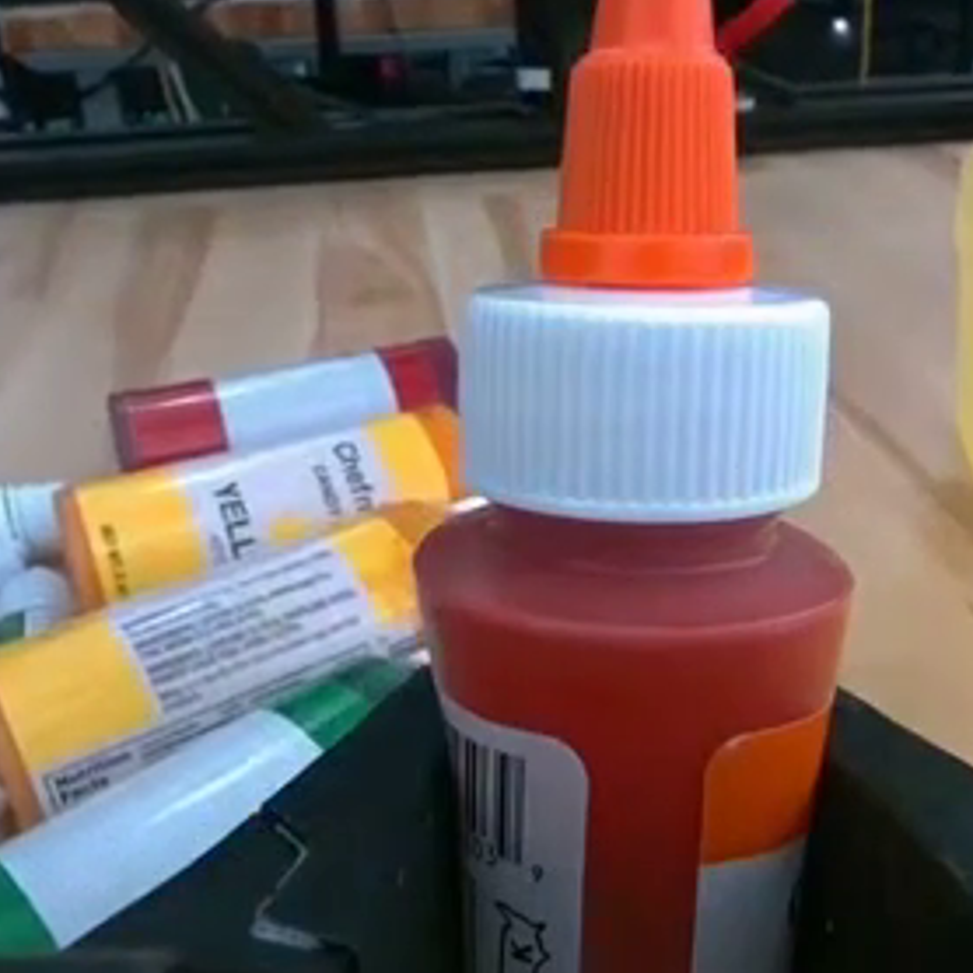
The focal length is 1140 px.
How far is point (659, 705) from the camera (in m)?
0.08
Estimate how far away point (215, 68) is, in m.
0.52
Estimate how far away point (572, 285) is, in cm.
8.0
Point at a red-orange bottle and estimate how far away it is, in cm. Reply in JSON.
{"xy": [635, 607], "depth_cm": 7.7}
